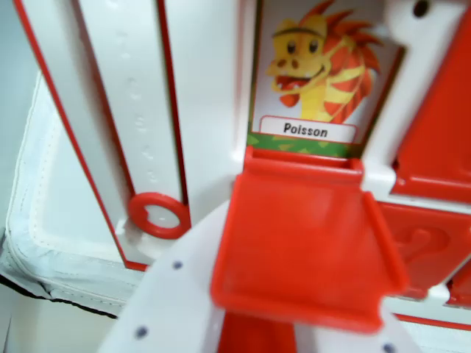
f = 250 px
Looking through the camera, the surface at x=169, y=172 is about 66 mm away.
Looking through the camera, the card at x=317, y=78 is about 52 mm away.
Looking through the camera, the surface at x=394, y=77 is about 48 mm away.
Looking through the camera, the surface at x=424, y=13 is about 38 mm away.
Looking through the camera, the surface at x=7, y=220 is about 116 mm away.
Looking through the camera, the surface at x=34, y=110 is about 123 mm away.
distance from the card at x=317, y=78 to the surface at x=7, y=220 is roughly 144 mm
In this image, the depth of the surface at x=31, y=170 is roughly 118 mm.
